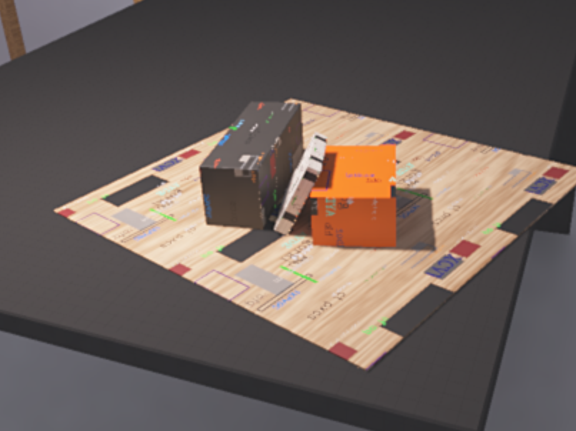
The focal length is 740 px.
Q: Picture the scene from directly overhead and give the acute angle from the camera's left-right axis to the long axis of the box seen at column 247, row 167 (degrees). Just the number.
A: 75
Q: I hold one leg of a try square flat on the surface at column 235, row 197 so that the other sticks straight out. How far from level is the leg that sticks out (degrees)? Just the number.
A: 0
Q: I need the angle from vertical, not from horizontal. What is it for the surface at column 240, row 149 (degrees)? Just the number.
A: 90
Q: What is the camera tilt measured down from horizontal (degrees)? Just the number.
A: 29
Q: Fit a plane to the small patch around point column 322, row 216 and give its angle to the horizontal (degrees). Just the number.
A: 90
